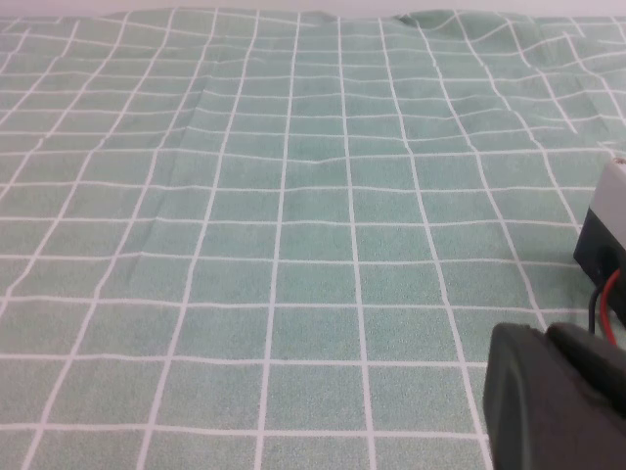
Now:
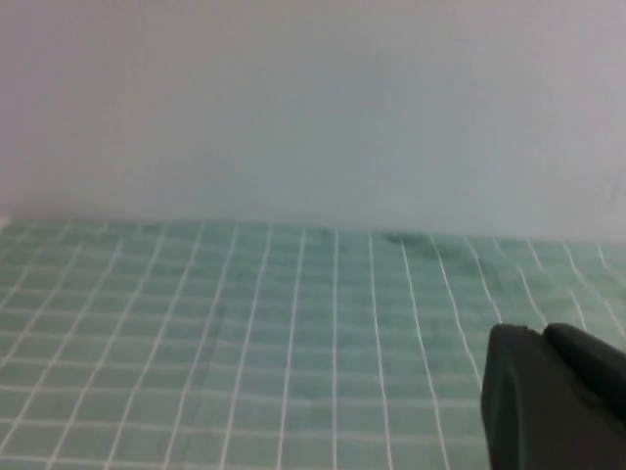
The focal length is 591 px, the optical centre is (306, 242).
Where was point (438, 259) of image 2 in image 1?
[464, 37]
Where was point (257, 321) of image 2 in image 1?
[244, 88]
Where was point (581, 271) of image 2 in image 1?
out of view
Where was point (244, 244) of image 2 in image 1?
[226, 27]
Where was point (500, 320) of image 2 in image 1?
[545, 79]
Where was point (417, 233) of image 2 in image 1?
[436, 13]
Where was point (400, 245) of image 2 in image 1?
[416, 26]
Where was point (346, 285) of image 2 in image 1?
[353, 58]
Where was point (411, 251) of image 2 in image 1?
[430, 29]
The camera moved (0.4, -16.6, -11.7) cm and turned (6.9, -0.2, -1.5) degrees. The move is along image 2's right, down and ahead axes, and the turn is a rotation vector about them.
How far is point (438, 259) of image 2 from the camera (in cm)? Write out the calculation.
In image 1: (464, 37)
Lens distortion: small
Without the rotation = (464, 37) rotated by (-6.9, 0.2, 1.5) degrees = (465, 118)
Parallax in y = 118 - 259 = -141 px
Pixels from centre = 118 - 242 = -124 px
Depth = (focal length × move down - pixels from centre × move ahead) / parallax = (591 × (-16.6) - (-124) × (-11.7)) / (-141) = (-9810.6 - 1450.8) / (-141) = -11261.4 / (-141) = 79.9 cm
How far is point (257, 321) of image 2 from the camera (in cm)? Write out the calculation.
In image 1: (244, 88)
Lens distortion: small
Without the rotation = (244, 88) rotated by (-6.9, 0.2, 1.5) degrees = (251, 161)
Parallax in y = 161 - 321 = -160 px
Pixels from centre = 161 - 242 = -81 px
Depth = (focal length × move down - pixels from centre × move ahead) / parallax = (591 × (-16.6) - (-81) × (-11.7)) / (-160) = (-9810.6 - 947.7) / (-160) = -10758.3 / (-160) = 67.2 cm
